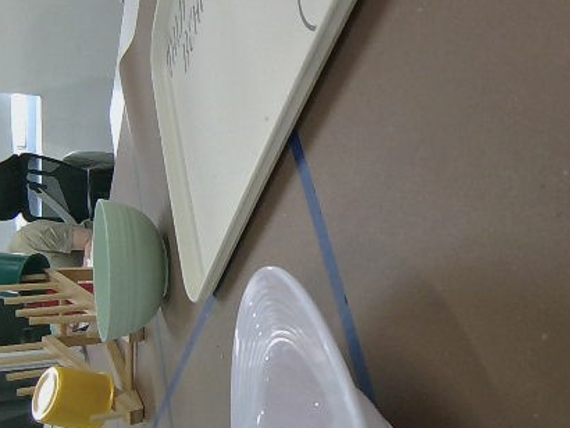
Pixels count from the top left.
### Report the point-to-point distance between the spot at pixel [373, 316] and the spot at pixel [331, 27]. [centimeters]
approximately 11.7 cm

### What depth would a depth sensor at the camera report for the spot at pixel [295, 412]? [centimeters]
approximately 27.5 cm

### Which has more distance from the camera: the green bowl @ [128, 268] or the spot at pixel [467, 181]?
the green bowl @ [128, 268]

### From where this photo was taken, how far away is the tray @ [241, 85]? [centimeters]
approximately 39.3 cm

